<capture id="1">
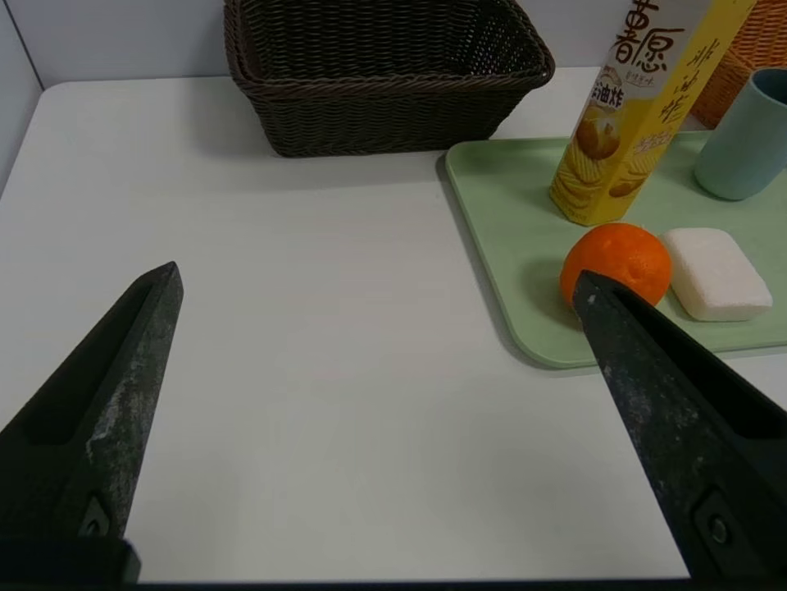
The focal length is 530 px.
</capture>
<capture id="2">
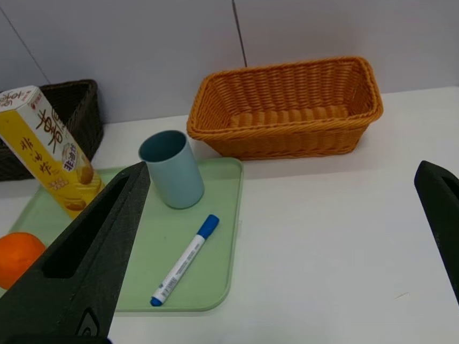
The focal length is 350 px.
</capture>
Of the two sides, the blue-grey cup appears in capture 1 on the right.
